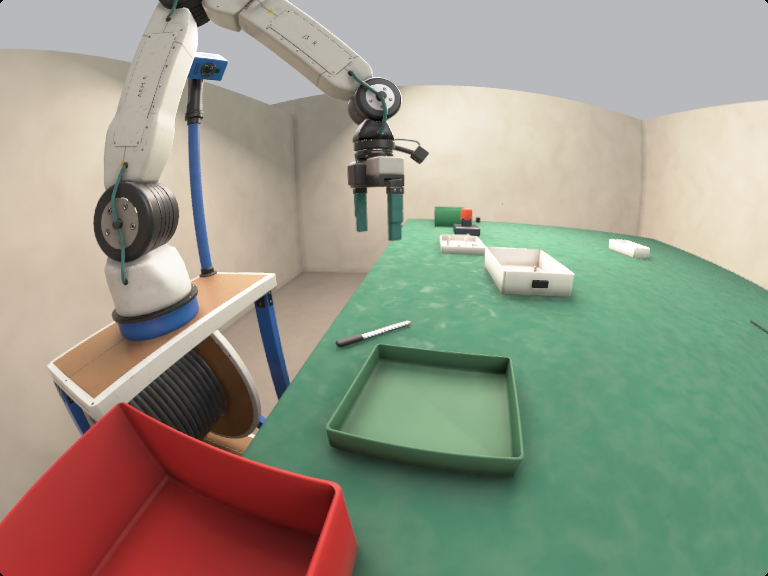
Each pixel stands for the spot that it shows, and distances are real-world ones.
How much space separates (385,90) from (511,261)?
0.798 meters

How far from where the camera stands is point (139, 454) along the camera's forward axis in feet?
0.621

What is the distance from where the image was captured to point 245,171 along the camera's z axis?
223.5 cm

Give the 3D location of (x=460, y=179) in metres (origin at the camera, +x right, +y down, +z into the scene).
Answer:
(0.835, -1.184, 2.917)

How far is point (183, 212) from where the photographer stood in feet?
5.211

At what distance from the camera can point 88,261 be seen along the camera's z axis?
2.954ft

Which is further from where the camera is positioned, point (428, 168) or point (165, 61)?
point (428, 168)

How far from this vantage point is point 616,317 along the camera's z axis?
0.570m

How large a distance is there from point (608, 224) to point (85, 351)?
4170mm

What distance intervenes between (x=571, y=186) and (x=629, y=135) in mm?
1196

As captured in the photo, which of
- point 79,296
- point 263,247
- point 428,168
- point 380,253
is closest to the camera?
point 79,296

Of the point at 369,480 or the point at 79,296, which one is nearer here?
the point at 369,480

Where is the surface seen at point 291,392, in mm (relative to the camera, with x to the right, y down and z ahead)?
(-139, 157, 399)

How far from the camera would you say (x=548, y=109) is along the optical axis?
2.431m

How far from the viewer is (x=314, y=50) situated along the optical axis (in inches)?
13.16

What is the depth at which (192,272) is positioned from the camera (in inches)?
68.16

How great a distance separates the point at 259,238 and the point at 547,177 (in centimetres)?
314.3

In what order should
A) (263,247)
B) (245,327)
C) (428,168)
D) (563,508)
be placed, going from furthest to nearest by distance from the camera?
(428,168)
(263,247)
(245,327)
(563,508)

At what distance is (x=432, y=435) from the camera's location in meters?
0.315

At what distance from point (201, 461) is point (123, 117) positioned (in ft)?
1.613

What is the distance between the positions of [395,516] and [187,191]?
2138mm

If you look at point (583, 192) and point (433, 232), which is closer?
point (433, 232)

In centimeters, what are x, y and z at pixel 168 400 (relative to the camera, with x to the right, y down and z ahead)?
(-56.2, 29.3, 56.4)
